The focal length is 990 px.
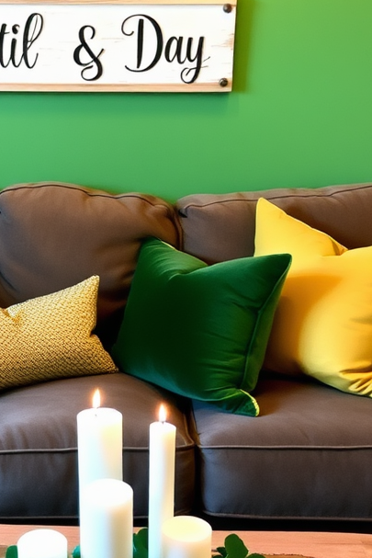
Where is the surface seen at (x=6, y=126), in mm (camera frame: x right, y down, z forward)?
(-538, -459, 2936)

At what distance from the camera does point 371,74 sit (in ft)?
9.74

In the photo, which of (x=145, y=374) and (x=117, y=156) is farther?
(x=117, y=156)

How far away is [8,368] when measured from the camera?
2.42 metres

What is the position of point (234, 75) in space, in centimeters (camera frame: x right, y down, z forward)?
(14, -60, 295)

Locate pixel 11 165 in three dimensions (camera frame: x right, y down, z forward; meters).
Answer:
(-0.53, -0.35, 2.97)

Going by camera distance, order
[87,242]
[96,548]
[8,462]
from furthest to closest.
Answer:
[87,242]
[8,462]
[96,548]

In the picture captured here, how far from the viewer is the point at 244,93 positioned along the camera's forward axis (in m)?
2.96

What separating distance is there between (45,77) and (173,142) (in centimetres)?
43

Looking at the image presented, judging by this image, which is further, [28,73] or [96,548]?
[28,73]

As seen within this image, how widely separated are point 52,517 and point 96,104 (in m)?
1.26

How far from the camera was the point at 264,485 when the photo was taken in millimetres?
2294

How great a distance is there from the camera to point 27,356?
2.44 meters

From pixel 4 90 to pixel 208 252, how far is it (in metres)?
0.77

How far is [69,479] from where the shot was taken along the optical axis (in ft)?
7.34

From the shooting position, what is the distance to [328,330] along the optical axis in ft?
8.36

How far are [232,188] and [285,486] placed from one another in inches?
41.4

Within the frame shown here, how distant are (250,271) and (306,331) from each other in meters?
0.25

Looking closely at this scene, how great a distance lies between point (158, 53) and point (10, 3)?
453 millimetres

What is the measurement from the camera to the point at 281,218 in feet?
8.96

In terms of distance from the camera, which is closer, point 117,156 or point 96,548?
point 96,548

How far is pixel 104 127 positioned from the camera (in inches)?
116

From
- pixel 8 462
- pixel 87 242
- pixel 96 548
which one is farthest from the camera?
pixel 87 242
